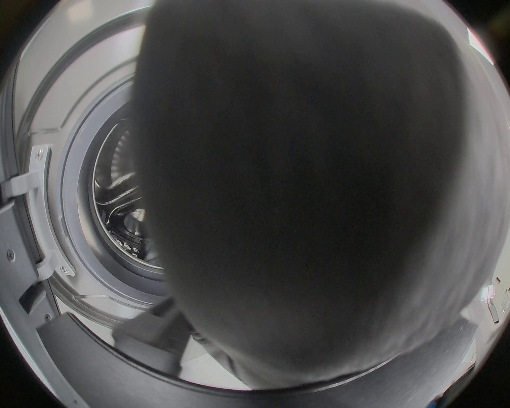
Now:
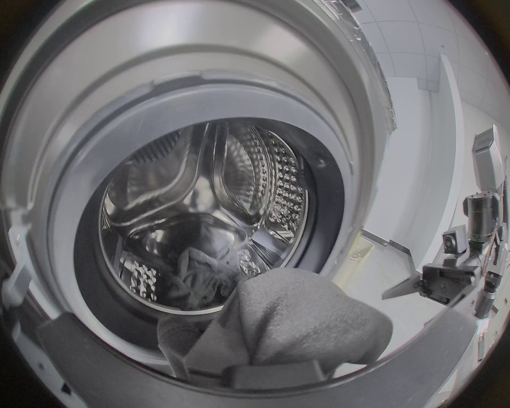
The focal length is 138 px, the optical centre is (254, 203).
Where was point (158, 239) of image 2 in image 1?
[140, 219]
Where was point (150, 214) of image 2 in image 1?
[132, 191]
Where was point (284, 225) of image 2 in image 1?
hidden
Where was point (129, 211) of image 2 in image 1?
[114, 188]
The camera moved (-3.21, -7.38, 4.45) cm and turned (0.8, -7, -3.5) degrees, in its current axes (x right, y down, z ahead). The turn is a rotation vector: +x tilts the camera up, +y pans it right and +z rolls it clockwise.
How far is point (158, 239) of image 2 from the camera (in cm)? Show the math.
Match in image 1: (140, 219)
Lens distortion: too large to triangulate
Estimated depth: about 32.1 cm
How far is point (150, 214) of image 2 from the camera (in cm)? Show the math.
Match in image 1: (132, 191)
Lens distortion: too large to triangulate
Estimated depth: about 28.6 cm
